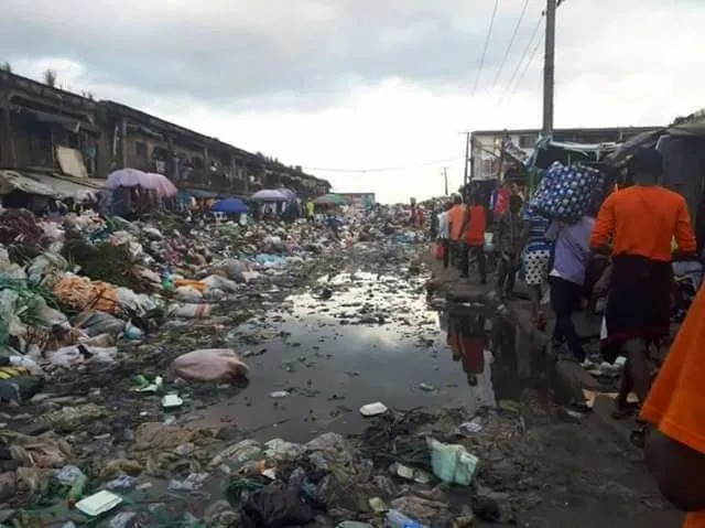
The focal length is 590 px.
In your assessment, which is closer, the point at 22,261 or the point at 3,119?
the point at 22,261

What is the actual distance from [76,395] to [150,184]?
12396 millimetres

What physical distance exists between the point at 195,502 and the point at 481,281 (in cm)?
916

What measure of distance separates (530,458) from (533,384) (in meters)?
1.90

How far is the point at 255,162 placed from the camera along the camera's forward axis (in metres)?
38.9

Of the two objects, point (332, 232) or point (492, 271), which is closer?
point (492, 271)

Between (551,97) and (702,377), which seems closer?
(702,377)

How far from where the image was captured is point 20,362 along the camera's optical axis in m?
5.99

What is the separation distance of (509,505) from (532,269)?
13.2 feet

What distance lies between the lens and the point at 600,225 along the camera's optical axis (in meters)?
4.07

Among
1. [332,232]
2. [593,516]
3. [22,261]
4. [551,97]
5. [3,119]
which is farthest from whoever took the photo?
[332,232]

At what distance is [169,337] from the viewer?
779 centimetres

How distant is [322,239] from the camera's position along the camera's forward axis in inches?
988

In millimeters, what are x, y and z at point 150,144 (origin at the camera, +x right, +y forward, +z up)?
(-8386, 24391, 4936)

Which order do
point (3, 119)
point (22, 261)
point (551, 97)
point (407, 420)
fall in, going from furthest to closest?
point (3, 119) > point (551, 97) > point (22, 261) > point (407, 420)

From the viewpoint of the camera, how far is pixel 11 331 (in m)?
6.41

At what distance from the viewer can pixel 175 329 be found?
329 inches

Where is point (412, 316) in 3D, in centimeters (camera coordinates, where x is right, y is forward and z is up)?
(94, 922, -83)

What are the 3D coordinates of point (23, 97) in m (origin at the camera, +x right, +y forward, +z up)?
(-9.31, 16.64, 4.71)

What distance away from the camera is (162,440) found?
4.20m

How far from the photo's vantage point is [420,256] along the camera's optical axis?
1984 centimetres

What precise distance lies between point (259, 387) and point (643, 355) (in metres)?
3.39

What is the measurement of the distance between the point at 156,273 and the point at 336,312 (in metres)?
3.86
